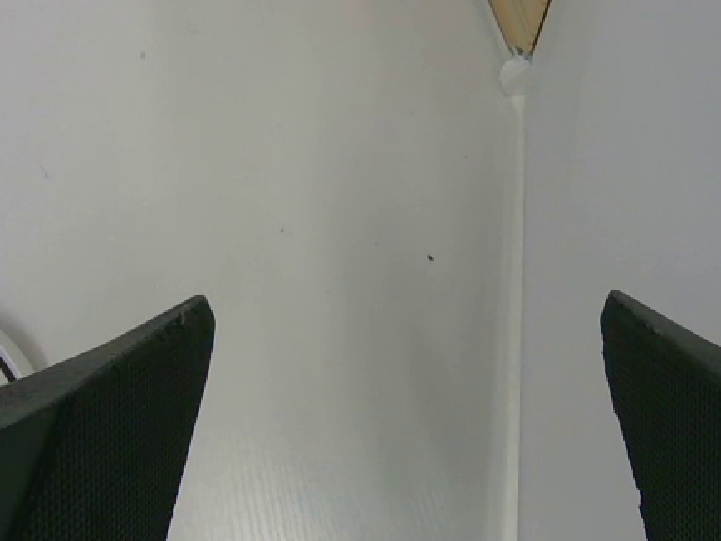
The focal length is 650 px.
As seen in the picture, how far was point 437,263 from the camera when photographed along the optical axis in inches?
17.56

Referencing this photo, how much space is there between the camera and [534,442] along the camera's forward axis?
37.4 centimetres

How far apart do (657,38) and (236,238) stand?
30.9 cm

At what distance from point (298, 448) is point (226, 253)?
0.138m

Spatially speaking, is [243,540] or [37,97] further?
[37,97]

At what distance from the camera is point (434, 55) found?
494mm

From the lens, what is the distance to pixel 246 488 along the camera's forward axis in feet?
1.343

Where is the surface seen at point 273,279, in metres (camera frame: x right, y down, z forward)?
(-0.058, 0.006, 0.446)

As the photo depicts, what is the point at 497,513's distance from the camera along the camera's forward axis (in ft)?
1.312

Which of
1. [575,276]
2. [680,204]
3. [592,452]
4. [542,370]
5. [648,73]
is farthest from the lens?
[542,370]

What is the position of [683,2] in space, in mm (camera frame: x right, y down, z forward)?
(105, -87, 199)

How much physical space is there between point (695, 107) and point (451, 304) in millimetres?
264

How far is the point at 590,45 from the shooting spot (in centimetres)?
30.5

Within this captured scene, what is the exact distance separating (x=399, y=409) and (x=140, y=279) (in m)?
0.193

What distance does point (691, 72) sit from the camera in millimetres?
190

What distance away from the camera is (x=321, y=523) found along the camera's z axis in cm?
40.2

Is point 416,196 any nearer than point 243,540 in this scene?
No

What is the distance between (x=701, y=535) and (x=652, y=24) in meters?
0.190

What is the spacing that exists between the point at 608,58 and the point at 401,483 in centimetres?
27.3

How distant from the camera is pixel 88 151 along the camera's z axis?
1.568 ft

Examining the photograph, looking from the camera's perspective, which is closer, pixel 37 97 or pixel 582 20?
pixel 582 20

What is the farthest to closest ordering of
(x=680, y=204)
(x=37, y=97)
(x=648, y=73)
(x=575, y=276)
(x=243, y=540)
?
1. (x=37, y=97)
2. (x=243, y=540)
3. (x=575, y=276)
4. (x=648, y=73)
5. (x=680, y=204)

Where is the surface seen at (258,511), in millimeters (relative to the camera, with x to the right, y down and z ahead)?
(-60, 144, 405)
